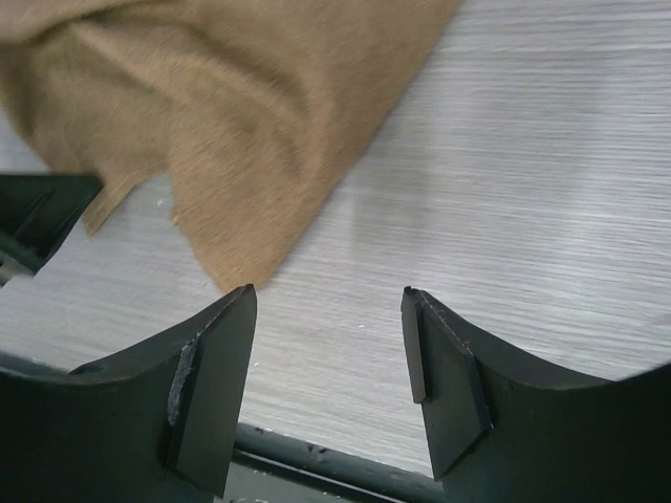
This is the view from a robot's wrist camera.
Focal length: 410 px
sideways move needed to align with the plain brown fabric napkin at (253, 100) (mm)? 52 mm to the left.
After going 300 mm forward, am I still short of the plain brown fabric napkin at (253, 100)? no
